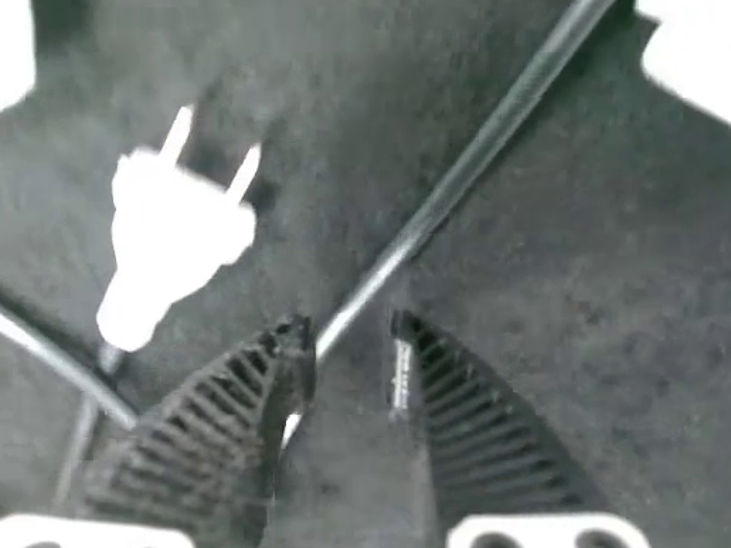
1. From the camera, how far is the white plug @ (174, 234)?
12.9 cm
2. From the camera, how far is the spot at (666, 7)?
10.3 cm
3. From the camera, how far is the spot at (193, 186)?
12.5 cm
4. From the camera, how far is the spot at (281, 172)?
12.4 cm
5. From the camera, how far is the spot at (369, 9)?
10.8 cm
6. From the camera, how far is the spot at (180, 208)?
12.6 cm
